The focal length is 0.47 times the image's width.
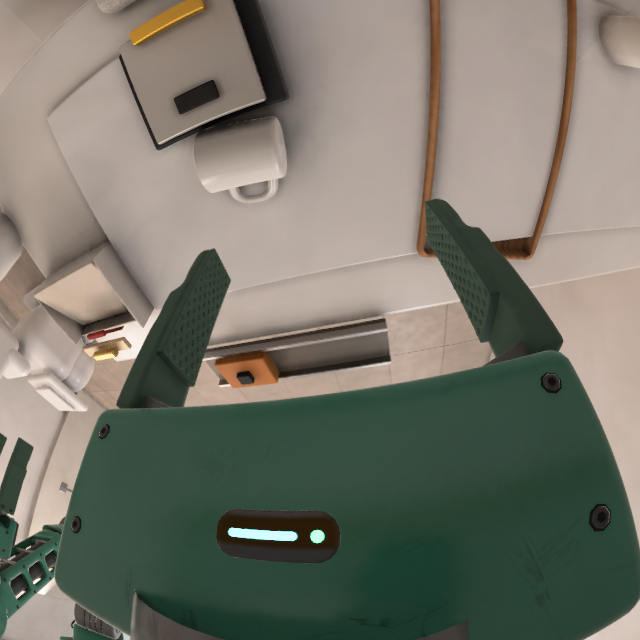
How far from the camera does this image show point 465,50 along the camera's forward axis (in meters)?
0.180

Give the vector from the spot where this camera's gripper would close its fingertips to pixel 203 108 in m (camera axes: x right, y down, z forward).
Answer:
(-0.100, -0.143, 0.056)

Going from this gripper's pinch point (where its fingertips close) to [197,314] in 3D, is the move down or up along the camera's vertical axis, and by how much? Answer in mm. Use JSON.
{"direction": "down", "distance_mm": 36}

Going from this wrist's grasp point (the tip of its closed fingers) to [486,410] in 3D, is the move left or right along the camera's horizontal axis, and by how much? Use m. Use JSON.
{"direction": "right", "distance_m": 0.026}

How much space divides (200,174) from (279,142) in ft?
0.249

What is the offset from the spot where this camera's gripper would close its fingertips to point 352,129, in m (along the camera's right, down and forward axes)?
(0.032, -0.150, 0.111)

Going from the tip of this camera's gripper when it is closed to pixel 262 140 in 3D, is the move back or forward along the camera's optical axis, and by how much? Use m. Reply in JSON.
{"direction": "forward", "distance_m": 0.075}

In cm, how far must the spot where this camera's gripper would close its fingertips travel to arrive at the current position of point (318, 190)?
18.7

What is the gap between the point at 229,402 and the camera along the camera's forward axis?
2.216 m

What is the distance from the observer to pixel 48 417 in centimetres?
178.1

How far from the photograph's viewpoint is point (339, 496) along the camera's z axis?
0.037 meters

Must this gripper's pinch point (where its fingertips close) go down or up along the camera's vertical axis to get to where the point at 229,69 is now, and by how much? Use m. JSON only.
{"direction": "up", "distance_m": 0.165}

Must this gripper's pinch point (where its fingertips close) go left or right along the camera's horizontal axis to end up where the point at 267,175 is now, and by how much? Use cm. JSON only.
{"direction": "left", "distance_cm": 4.7}

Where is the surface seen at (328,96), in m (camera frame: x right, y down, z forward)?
(0.008, -0.213, 0.228)

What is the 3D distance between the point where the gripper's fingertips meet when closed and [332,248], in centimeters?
21.4

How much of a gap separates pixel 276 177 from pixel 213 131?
0.245ft

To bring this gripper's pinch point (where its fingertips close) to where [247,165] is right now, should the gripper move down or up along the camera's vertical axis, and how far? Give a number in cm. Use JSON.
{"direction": "up", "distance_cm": 9.5}

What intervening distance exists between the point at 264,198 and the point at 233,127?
94 millimetres

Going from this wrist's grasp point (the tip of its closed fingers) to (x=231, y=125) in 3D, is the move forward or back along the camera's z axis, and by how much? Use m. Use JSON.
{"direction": "forward", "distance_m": 0.079}

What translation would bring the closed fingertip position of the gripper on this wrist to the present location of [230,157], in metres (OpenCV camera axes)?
(-0.077, -0.101, 0.081)
